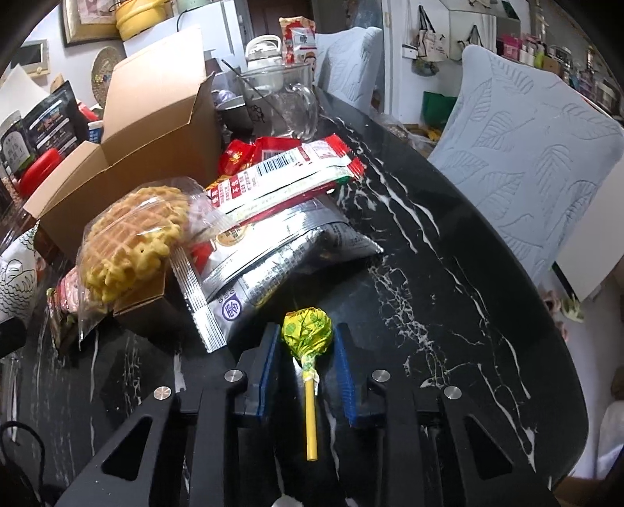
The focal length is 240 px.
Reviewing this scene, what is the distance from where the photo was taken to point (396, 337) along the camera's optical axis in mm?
126

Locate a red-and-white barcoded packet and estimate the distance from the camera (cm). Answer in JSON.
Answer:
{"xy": [285, 176], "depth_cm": 15.2}

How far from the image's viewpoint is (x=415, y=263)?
0.156 meters

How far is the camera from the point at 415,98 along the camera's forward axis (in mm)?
1532

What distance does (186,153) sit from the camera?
0.177 m

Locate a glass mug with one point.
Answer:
(285,105)

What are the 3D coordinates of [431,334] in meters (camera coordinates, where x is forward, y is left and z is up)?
(0.124, -0.073, -0.040)

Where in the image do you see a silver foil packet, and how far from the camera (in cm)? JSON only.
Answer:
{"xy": [281, 257], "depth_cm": 12.1}

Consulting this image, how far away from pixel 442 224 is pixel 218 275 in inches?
6.88

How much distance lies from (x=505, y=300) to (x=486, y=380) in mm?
62

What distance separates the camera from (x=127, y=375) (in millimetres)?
122

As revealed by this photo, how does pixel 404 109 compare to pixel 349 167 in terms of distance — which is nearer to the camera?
pixel 349 167

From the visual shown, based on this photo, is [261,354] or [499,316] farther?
[499,316]

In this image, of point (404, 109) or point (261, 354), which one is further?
point (404, 109)

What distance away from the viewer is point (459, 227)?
0.568 feet

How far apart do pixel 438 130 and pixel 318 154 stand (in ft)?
6.966

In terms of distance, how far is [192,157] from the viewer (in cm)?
18.3

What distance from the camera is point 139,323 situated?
0.124 m

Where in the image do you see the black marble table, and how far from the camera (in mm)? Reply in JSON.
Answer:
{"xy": [449, 273], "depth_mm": 147}

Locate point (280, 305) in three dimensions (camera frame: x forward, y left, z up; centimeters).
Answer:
(14.7, 1.6, -2.4)

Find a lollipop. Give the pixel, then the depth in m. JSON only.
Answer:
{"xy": [307, 332], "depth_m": 0.112}

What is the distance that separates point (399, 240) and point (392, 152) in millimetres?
154
